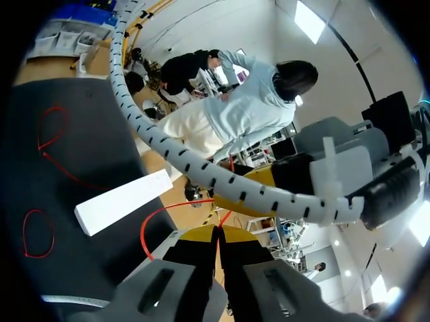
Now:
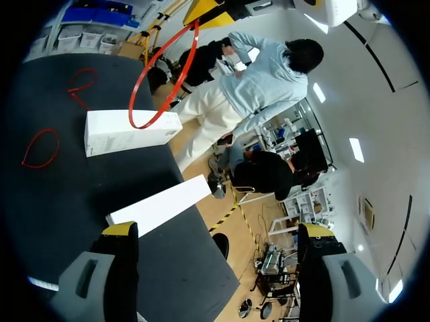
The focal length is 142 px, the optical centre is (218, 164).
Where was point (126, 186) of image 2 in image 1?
[130, 249]
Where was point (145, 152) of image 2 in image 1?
[138, 209]
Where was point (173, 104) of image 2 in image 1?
[149, 113]
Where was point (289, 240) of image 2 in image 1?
[265, 238]
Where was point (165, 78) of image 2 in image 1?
[142, 84]
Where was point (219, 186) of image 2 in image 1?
[196, 195]
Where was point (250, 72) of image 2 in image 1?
[238, 95]
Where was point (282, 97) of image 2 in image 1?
[269, 123]
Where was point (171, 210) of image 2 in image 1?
hidden
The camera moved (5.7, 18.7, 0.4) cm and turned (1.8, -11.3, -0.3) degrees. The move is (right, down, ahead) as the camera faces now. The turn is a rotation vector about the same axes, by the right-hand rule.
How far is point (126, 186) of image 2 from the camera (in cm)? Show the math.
In image 1: (130, 249)
Lens distortion: too large to triangulate
Depth ~ 31.5 cm
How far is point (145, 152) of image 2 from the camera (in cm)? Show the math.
In image 1: (138, 209)
Lens distortion: too large to triangulate
Depth ~ 40.0 cm
